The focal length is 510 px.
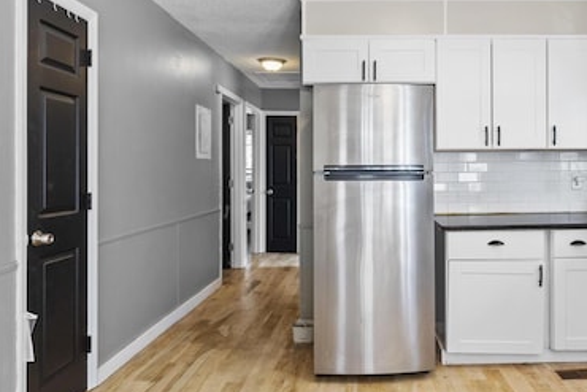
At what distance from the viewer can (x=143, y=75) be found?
3638mm

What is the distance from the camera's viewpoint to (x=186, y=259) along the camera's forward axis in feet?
14.9

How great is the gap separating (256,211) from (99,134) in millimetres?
4476

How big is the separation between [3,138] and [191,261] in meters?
2.51

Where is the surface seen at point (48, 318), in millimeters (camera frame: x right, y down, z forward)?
(-1163, 585, 2663)

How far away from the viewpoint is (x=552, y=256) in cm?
295

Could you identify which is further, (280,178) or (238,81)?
(280,178)

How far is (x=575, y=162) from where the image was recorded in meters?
3.48

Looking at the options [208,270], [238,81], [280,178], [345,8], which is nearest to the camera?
[345,8]

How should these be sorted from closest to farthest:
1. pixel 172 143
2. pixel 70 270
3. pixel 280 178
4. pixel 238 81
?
pixel 70 270, pixel 172 143, pixel 238 81, pixel 280 178

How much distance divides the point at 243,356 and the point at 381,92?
195 centimetres

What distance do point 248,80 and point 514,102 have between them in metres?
4.14

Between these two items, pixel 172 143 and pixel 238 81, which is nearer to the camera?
pixel 172 143

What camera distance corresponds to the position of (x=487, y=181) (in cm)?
358

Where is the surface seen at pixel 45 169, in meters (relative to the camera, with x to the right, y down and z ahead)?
(-1.16, -0.13, 2.60)

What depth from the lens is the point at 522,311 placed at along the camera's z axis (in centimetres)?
299

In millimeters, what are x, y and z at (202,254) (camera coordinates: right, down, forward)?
(-830, 545, 4967)

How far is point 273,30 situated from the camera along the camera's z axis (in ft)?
14.6

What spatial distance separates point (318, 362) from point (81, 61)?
2125mm

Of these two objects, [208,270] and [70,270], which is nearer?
[70,270]

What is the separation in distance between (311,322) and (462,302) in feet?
3.76

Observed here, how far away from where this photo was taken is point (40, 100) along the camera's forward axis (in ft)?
8.39

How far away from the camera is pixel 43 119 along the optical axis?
2582 mm
